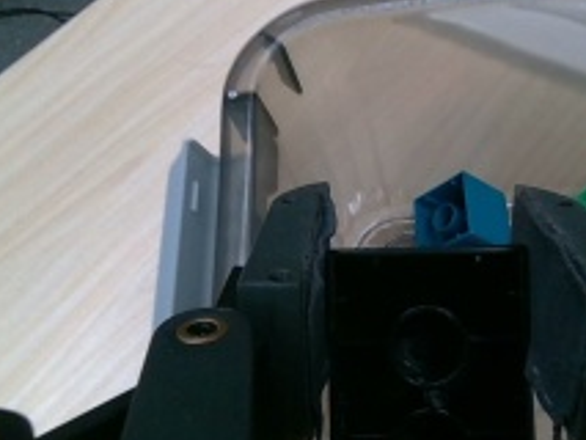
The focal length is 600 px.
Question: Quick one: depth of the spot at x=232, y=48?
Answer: 0.354 meters.

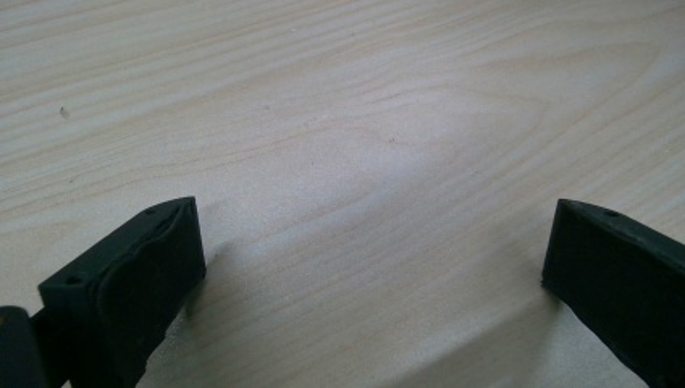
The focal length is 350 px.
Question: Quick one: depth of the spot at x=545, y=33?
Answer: 0.138 meters.

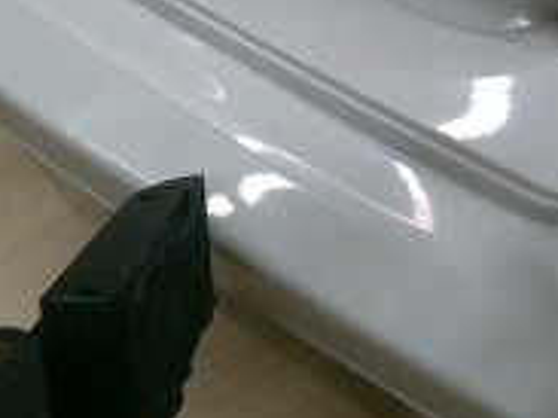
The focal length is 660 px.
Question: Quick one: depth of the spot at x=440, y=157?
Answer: 0.137 meters.

